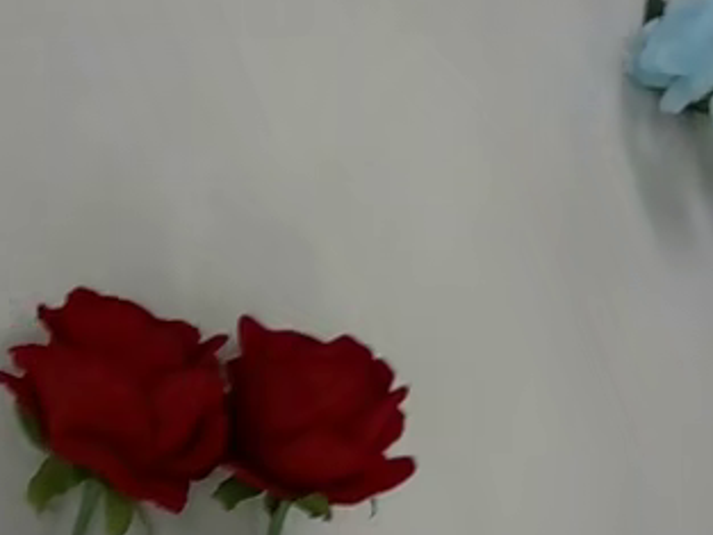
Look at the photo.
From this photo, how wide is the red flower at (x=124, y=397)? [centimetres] 8.1 cm
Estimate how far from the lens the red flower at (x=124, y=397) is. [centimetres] 29.8 cm
